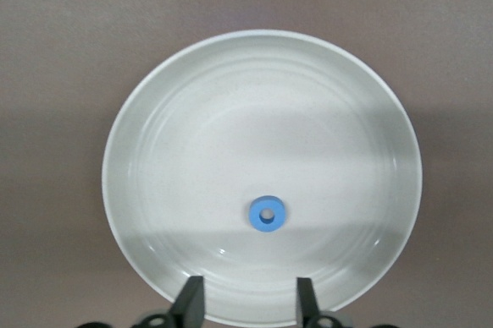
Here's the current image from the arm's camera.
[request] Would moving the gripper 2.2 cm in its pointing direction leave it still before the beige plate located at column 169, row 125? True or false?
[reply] true
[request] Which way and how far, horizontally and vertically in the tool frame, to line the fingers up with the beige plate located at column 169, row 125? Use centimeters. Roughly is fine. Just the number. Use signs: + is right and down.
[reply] [-5, -9]
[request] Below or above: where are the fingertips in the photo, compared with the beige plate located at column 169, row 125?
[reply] below
